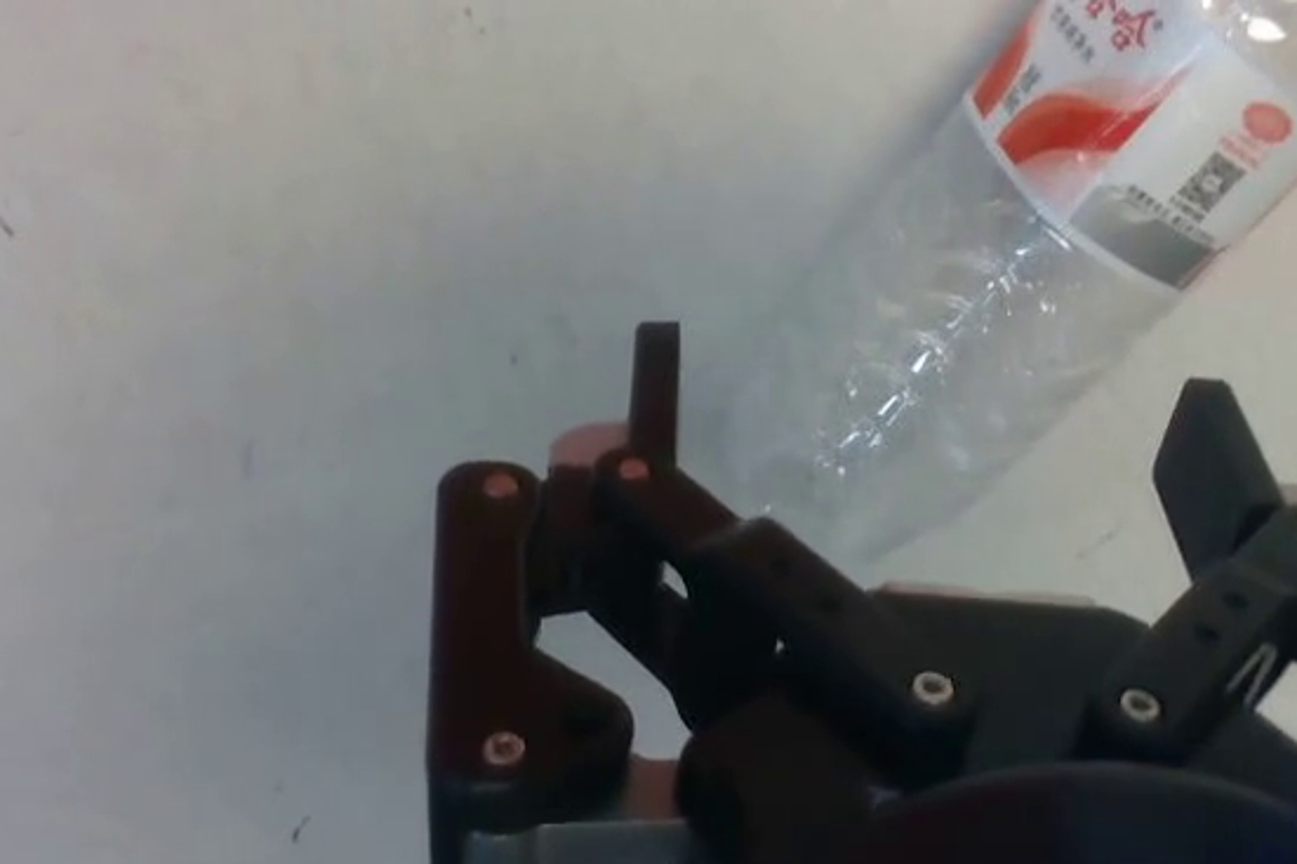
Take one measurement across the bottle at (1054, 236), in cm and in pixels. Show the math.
Real size ≈ 6.6 cm
Opposite edges: (940, 131), (1150, 324)
Size in pixels = √((1150 − 940)² + (324 − 131)²) = 285 px
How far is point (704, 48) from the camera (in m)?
0.337
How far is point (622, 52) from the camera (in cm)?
33.5
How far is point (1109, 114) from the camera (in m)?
0.299
